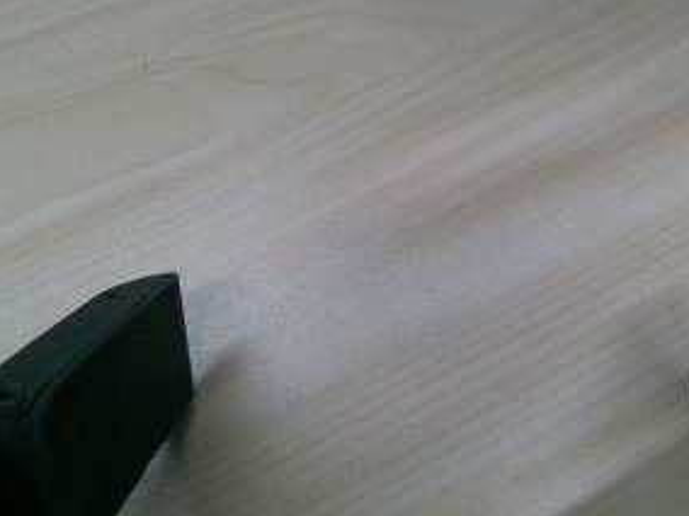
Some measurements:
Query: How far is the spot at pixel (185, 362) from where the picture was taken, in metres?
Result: The camera is 0.087 metres from the spot at pixel (185, 362).
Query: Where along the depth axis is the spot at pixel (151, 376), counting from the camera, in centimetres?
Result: It's about 7.8 centimetres away.
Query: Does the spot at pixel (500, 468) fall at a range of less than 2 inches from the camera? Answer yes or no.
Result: No.
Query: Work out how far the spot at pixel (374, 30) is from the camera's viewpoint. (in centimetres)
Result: About 14.3 centimetres from the camera.
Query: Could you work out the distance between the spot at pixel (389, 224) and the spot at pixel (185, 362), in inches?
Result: Looks like 2.0 inches.
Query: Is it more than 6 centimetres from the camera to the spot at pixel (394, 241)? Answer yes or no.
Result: Yes.
